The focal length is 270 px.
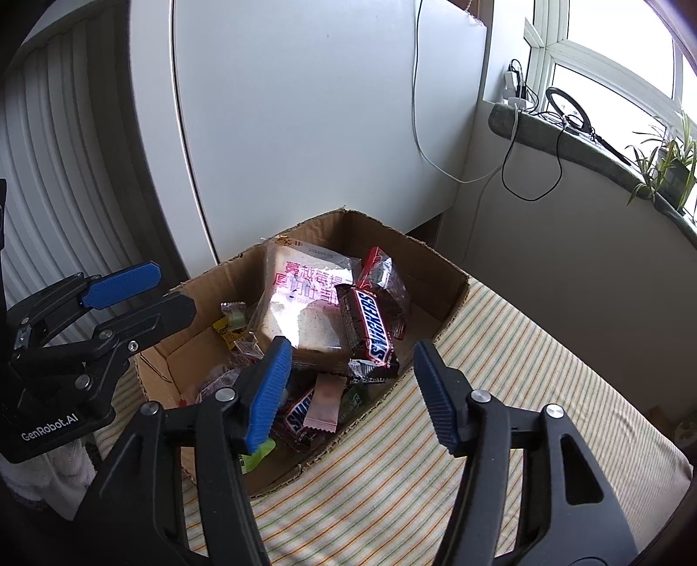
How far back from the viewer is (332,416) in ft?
0.532

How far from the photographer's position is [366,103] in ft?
1.011

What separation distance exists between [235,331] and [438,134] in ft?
1.597

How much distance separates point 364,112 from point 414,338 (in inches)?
11.52

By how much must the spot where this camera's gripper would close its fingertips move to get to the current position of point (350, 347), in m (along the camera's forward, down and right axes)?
(0.045, 0.011, -0.001)

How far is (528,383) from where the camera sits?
204 mm

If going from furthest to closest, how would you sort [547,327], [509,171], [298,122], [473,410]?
1. [547,327]
2. [509,171]
3. [298,122]
4. [473,410]

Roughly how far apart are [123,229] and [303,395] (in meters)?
0.341

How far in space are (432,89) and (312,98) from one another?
25.1cm

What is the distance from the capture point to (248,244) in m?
0.313

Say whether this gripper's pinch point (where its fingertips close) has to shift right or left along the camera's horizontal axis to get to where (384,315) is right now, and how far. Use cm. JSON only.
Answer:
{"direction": "right", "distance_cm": 2.9}

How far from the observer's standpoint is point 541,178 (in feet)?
1.504

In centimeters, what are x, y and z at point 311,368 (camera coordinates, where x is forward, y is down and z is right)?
(18.5, 6.7, -2.8)

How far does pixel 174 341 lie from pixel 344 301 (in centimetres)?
16.5

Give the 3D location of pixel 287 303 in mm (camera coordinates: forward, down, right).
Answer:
(189, 20, -45)

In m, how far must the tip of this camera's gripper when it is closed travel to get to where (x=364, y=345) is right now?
0.038

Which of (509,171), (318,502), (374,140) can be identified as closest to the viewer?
(318,502)

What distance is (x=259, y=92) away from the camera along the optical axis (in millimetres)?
211

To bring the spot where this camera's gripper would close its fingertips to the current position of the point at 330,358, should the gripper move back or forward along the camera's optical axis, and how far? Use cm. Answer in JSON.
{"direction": "forward", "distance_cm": 5.3}

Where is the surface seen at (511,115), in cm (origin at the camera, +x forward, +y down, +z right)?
(43.9, -35.6, 35.8)

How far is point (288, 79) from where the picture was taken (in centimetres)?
22.0

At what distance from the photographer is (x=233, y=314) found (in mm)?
222

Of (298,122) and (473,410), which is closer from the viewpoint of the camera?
(473,410)

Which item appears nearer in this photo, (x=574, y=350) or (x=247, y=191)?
(x=247, y=191)

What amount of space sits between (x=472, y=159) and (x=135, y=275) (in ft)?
2.244

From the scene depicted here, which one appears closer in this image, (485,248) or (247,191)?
(247,191)

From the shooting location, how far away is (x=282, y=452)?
6.23 inches
